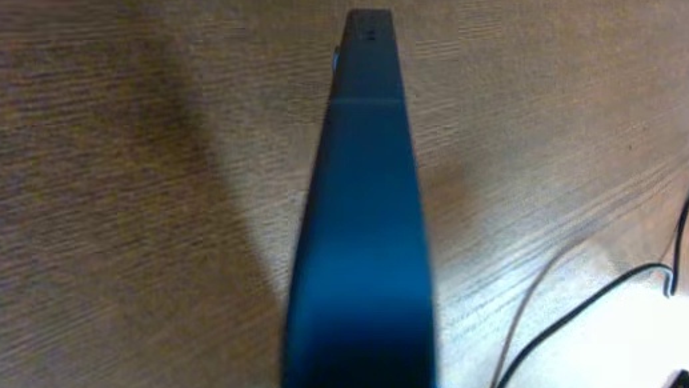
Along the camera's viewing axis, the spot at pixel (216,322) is 13.8 centimeters out.
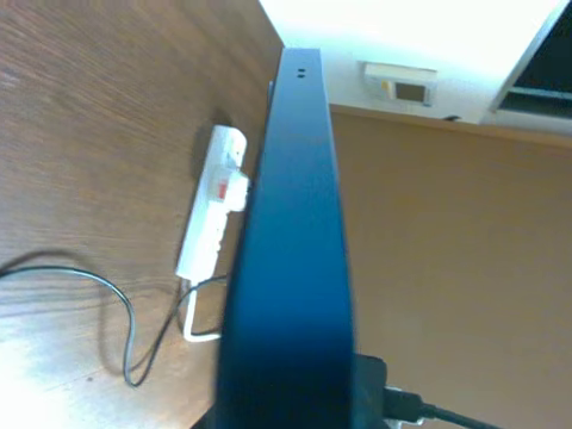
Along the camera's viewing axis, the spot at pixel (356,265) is 81.8 centimeters out.
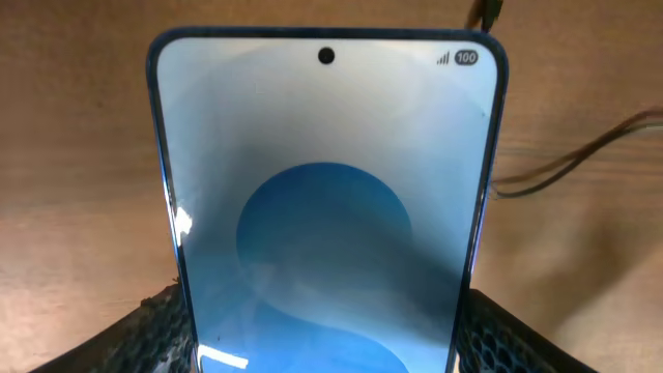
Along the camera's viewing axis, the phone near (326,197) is 8.1 centimeters out.
